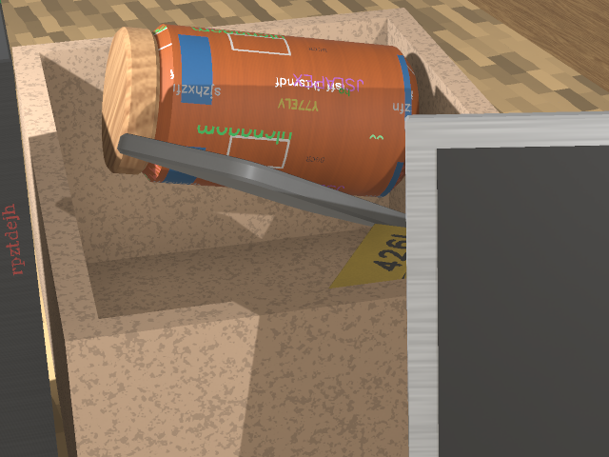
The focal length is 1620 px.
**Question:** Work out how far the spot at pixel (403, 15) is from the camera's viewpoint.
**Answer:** 81.9 cm.

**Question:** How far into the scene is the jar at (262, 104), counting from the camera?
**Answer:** 72.1 cm.

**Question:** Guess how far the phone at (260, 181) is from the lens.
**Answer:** 61.3 cm.

